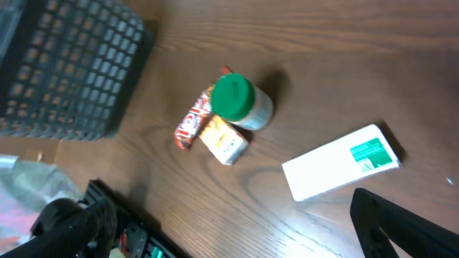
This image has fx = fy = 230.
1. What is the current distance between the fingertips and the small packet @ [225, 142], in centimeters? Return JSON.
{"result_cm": 28.3}
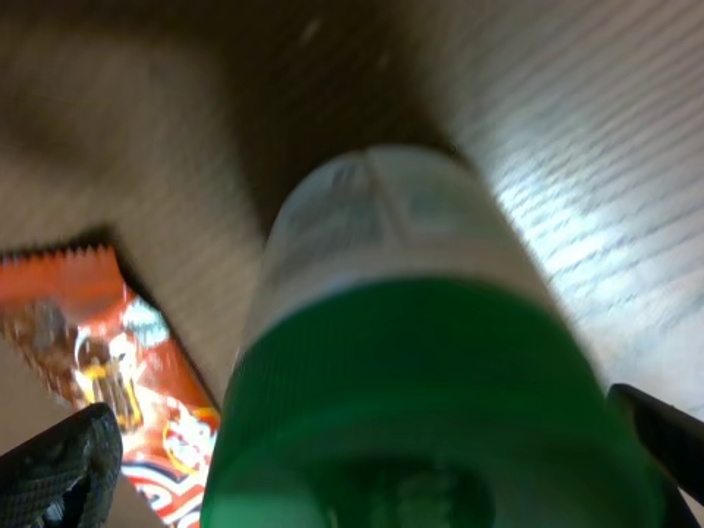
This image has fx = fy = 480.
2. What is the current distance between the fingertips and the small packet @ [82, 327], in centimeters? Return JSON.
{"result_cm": 9.5}
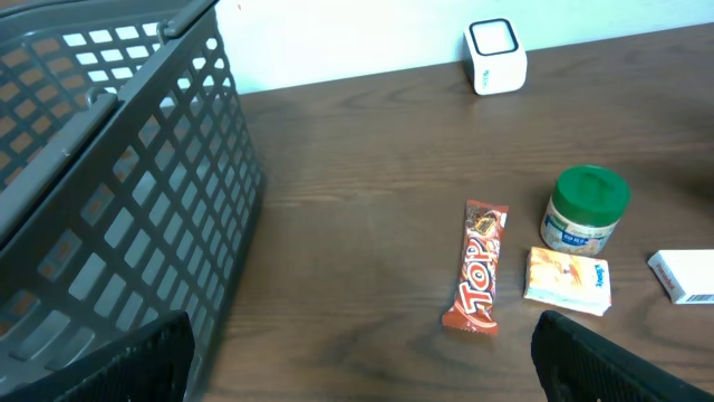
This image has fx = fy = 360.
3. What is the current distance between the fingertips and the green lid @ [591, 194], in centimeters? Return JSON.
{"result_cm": 35.4}
